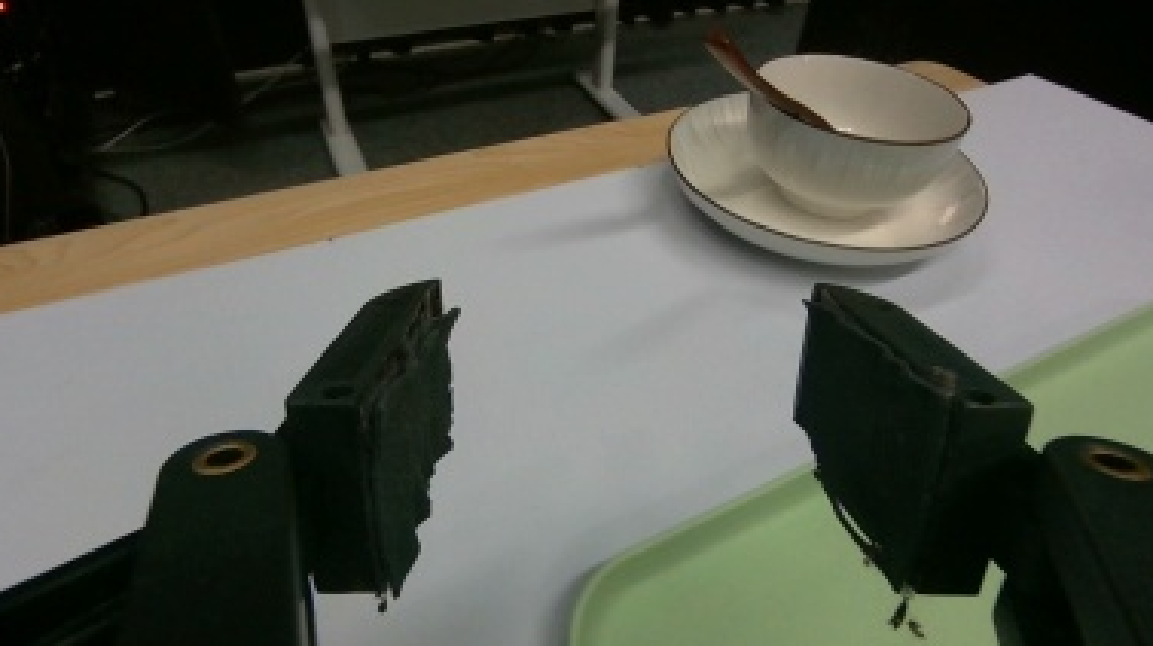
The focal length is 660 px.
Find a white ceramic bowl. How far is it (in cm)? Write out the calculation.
Pixel: (849, 169)
Endpoints: (750, 117), (949, 161)
Apparent span = sqrt((949 - 750)^2 + (161 - 117)^2) = 204 px
True span: about 10.2 cm
Distance = focal length * true span / apparent span = 660 * 10.2 / 204 = 33.0 cm
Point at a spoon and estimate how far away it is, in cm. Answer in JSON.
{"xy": [718, 44], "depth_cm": 27.5}
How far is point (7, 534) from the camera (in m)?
0.233
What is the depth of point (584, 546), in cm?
23.7
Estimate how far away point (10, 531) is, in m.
0.234
